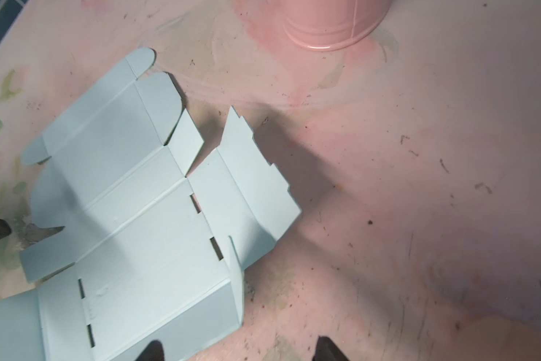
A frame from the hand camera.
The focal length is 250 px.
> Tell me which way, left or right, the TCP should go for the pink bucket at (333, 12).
Confirmed: right.
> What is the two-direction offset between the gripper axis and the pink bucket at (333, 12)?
It's 3.0 inches right and 5.1 inches up.
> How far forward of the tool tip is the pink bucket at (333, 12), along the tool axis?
Around 6.5 inches forward.
